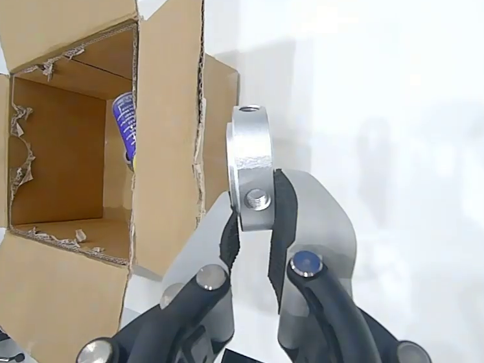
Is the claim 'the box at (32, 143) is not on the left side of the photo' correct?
No
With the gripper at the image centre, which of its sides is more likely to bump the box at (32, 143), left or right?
Left
